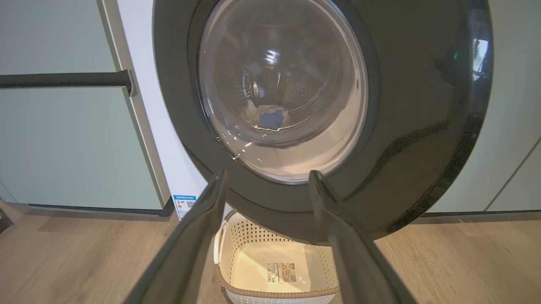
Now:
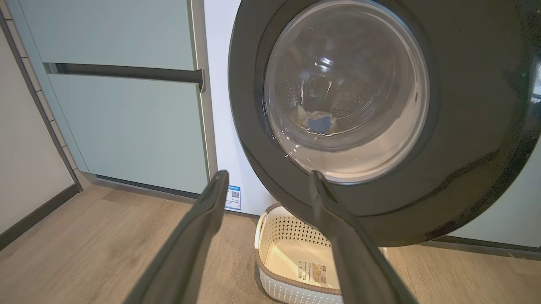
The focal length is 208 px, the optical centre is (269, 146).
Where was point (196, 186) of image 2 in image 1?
[147, 202]
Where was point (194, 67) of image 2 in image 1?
[117, 68]
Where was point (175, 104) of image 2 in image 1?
[102, 113]
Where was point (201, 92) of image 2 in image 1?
[131, 95]
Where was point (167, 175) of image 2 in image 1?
[109, 193]
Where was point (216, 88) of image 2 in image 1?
[147, 90]
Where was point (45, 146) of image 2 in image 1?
out of view
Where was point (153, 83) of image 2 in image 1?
[71, 91]
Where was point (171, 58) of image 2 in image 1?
[87, 60]
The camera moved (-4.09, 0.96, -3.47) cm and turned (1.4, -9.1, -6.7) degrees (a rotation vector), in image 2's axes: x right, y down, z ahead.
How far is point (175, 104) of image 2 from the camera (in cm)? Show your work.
Match in image 1: (102, 113)
Lens distortion: too large to triangulate
Depth ≈ 55.7 cm
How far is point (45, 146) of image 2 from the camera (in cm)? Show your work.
Match in image 1: out of view, so can't triangulate
Depth ≈ 71.9 cm
